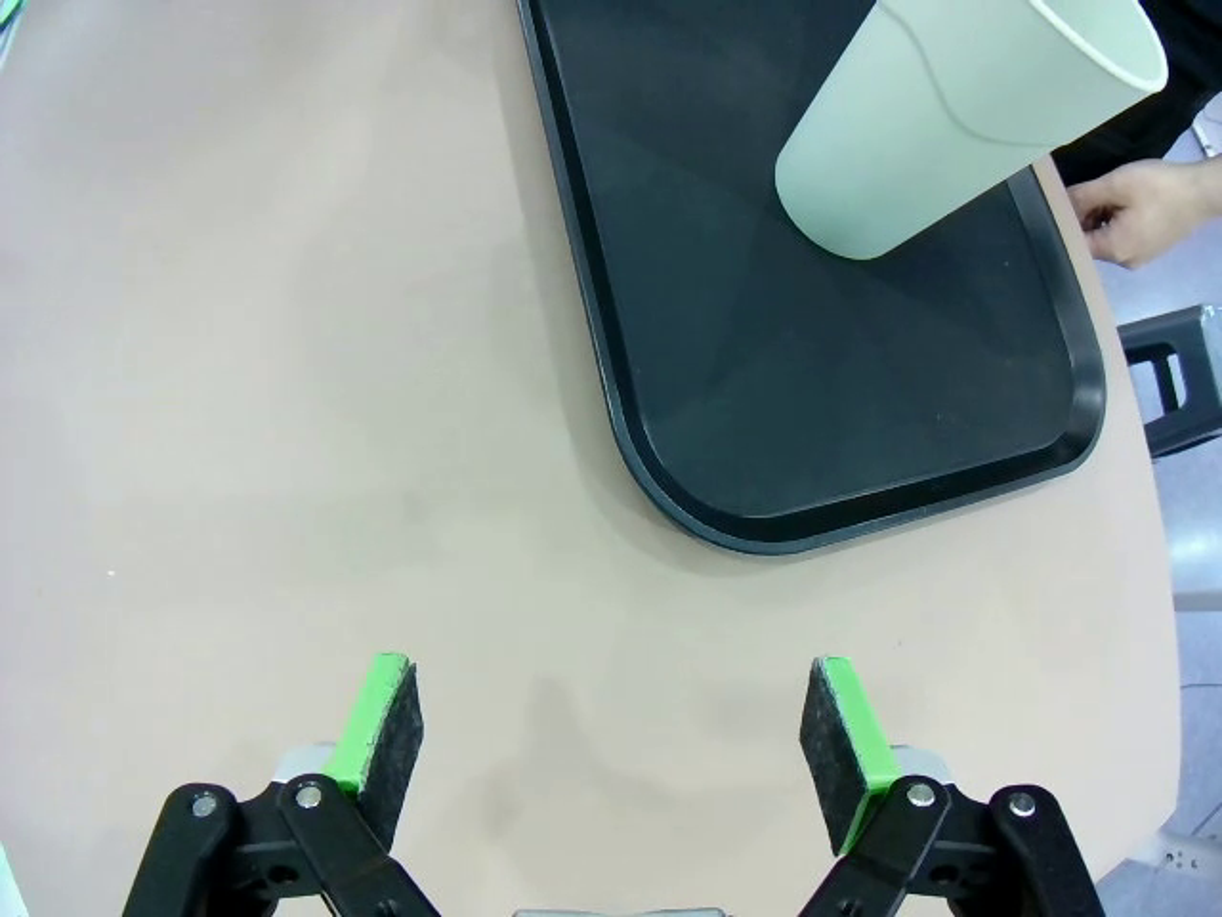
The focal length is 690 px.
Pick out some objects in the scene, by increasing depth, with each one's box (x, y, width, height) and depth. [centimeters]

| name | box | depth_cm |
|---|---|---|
| light green cup | [775, 0, 394, 260] | 17.5 |
| black plastic tray | [519, 0, 587, 554] | 26.5 |
| black stool | [1119, 306, 103, 152] | 102.2 |

